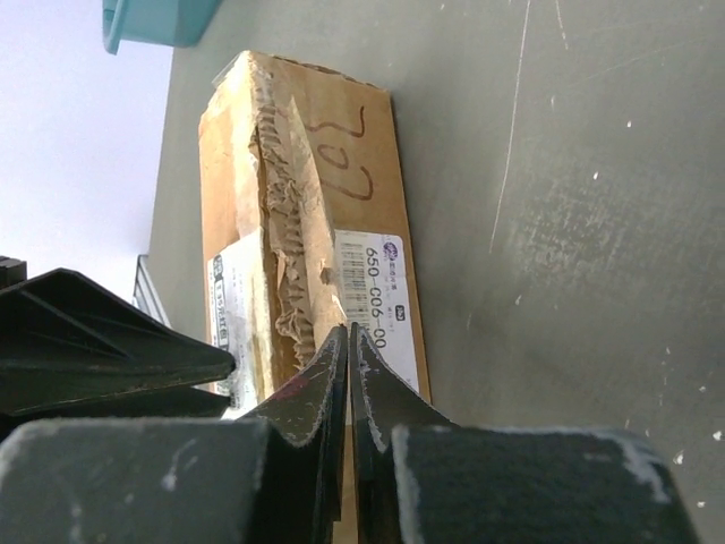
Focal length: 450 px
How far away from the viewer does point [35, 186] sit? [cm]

60.3 centimetres

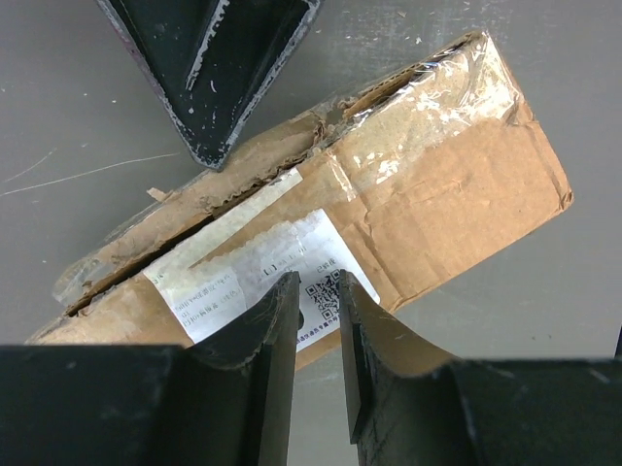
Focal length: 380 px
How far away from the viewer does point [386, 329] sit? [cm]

8.8 centimetres

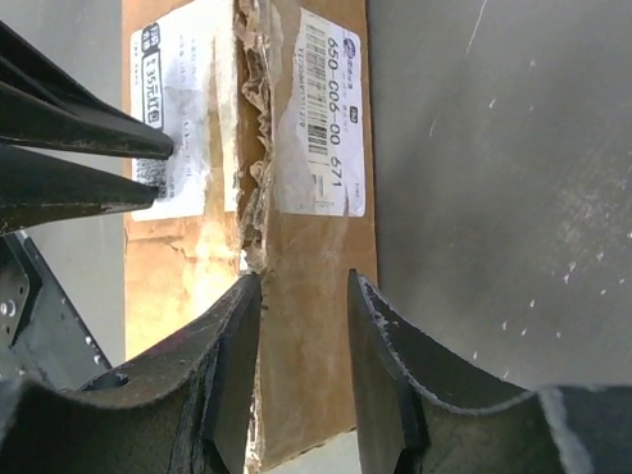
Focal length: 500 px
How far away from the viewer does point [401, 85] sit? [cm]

20.5 centimetres

